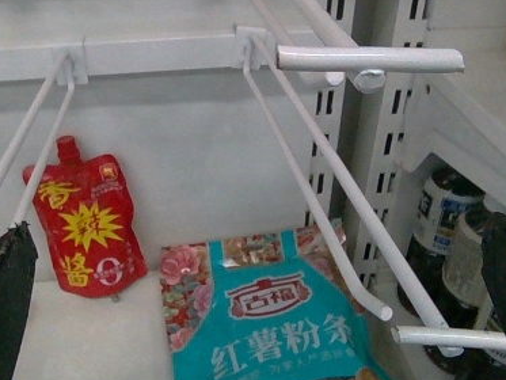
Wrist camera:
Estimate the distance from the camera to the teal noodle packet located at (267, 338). It's roughly 46.5 cm from the lens.
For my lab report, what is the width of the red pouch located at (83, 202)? Roughly 8.9 cm.
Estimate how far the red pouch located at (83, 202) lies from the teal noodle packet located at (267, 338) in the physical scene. Best guess: 21.2 cm.
